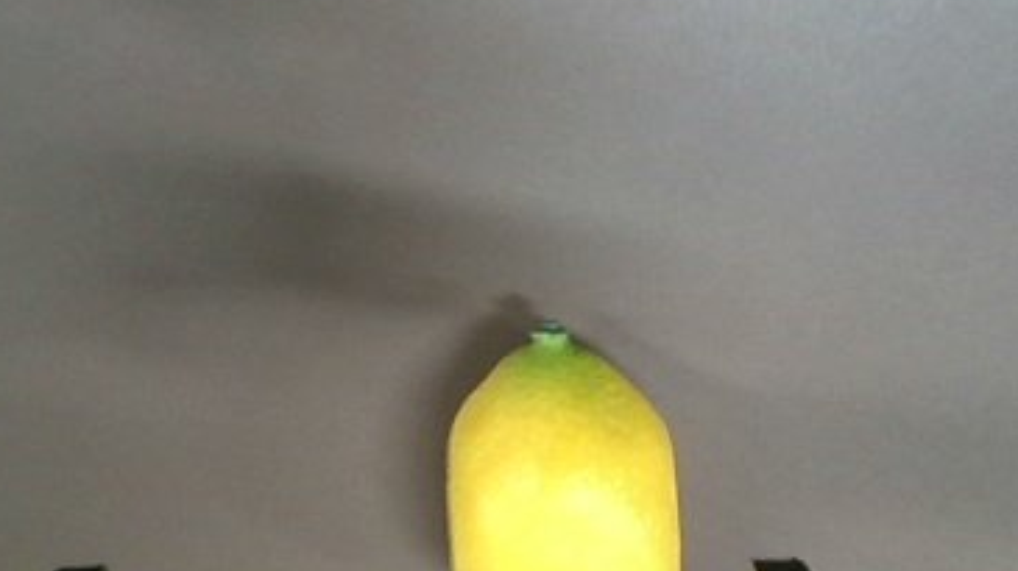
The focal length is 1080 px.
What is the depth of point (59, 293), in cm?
28.6
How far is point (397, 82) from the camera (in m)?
0.27
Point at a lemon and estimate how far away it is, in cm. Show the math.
Pixel: (564, 497)
Endpoints: (449, 507), (677, 498)
Size in pixels = √((677 - 449)² + (507 - 498)²) = 228 px
Physical size ≈ 5.3 cm
Distance = focal length × physical size / size in pixels = 1080 × 5.3 / 228 = 25.1 cm
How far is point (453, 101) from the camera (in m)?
0.27
